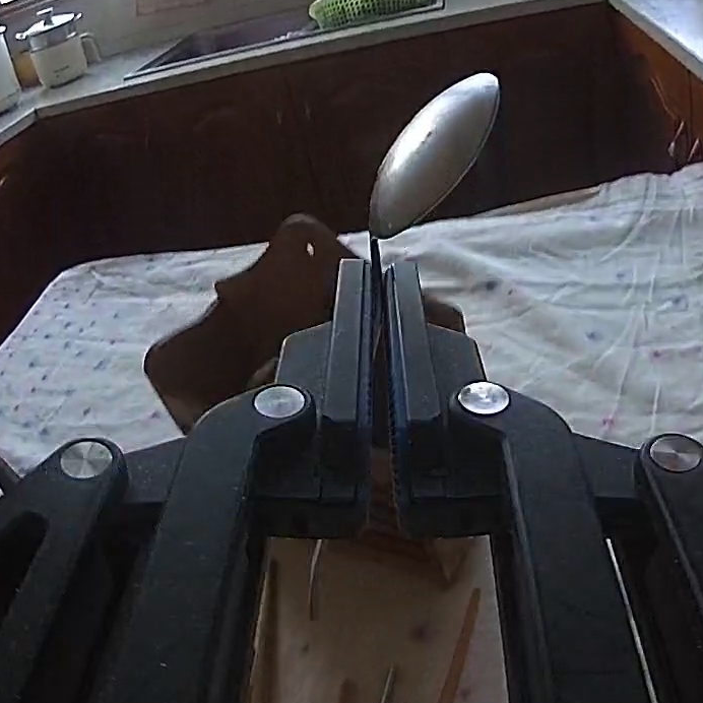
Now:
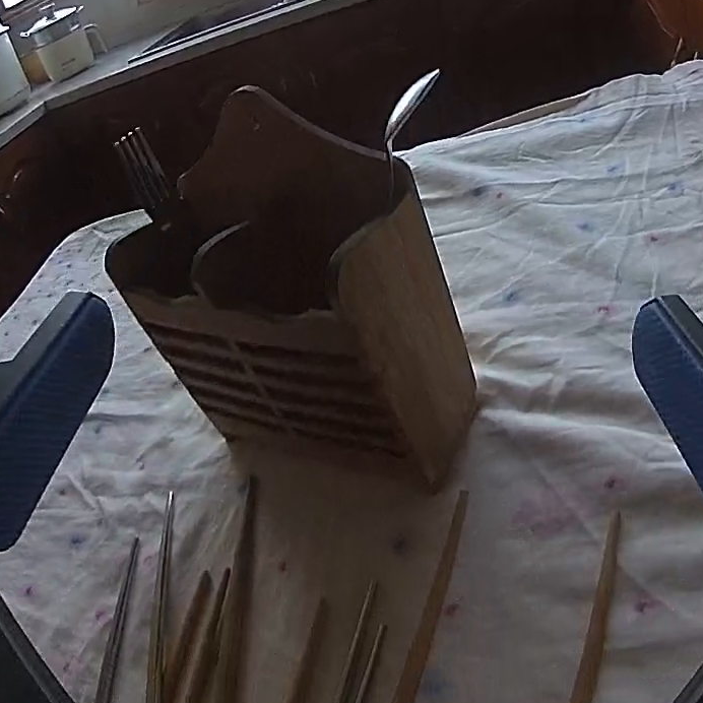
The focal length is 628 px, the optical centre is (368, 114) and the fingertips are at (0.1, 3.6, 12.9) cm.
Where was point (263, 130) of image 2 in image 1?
[313, 255]
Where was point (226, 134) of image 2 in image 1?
[278, 257]
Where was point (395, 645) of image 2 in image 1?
out of view
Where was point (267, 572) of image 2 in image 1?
[291, 652]
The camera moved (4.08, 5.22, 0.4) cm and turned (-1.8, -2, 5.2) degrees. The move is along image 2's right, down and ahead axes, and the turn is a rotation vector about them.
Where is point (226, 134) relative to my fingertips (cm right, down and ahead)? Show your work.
Same point in image 1: (278, 257)
Lens distortion: small
Without the rotation = (278, 257) rotated by (1.8, 2, -5.2) degrees = (313, 242)
Shift in y = 242 - 134 = 108 px
Pixels from centre = 242 - 114 = 128 px
Depth = (focal length * move down - pixels from centre * move ahead) / shift = (628 * 5.22 - 128 * 0.4) / 108 = (3278.16 - 51.2) / 108 = 3226.96 / 108 = 29.9 cm
Right of the camera = (x - centre x) * depth / focal length = (226 - 368) * 29.9 / 628 = -6.8 cm
Down from the camera = (y - centre y) * depth / focal length = (134 - 114) * 29.9 / 628 = 1.0 cm
From the fingertips = (right, down, depth) - fingertips = (-6.8, 1.0, 29.9) - (0.1, 3.6, 12.9) = (-6.9, -2.6, 17.0) cm
Would the fingertips close on that exact spot? no
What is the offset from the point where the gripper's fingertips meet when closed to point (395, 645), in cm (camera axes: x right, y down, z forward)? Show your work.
Same point in image 1: out of view, so can't triangulate
Depth by eye ≈ 18.2 cm
Right of the camera ≈ 1.1 cm
Down from the camera ≈ 21.1 cm
From the fingertips = (right, down, depth) - fingertips = (1.1, 21.1, 18.2) - (0.1, 3.6, 12.9) = (1.0, 17.5, 5.3) cm
Would the fingertips close on that exact spot? no
